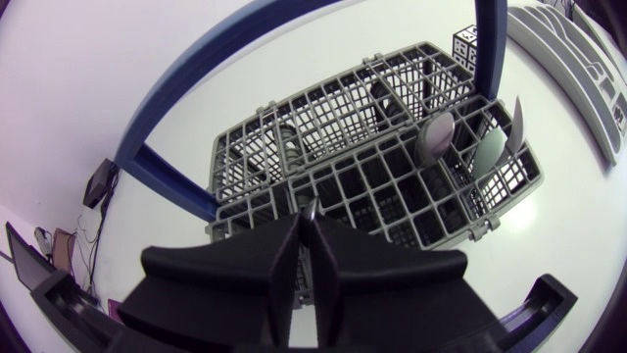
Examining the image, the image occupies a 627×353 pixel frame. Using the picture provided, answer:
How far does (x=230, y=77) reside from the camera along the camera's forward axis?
1.631ft

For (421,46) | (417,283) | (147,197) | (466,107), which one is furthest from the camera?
(147,197)

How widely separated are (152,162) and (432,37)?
17.44 inches

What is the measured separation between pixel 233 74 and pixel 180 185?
1.488 ft

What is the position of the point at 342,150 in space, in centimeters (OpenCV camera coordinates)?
(2.3, -0.6, 13.3)

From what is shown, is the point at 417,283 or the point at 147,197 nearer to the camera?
the point at 417,283

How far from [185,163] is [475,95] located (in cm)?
46.2

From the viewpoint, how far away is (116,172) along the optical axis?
1.894ft

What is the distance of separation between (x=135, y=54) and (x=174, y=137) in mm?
272

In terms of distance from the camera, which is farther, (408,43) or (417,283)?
(408,43)

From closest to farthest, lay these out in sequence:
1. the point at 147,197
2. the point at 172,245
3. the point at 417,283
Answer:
the point at 417,283 < the point at 172,245 < the point at 147,197

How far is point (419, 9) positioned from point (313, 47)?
271 mm

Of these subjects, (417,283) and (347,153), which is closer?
(417,283)

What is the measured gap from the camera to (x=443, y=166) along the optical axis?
0.104 metres

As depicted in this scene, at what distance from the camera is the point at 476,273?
5.79 inches

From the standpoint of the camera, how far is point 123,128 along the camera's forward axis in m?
0.576

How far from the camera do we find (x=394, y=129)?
12.7 cm

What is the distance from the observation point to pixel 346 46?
0.382 metres

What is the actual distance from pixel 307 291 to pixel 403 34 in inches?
16.99

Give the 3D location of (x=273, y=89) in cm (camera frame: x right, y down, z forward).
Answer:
(-5.7, -13.1, 39.7)

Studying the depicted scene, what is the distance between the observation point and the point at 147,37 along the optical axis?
39.8 centimetres

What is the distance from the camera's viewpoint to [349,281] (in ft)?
0.118

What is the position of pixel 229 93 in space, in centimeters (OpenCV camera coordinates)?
(-16.5, -14.7, 45.9)
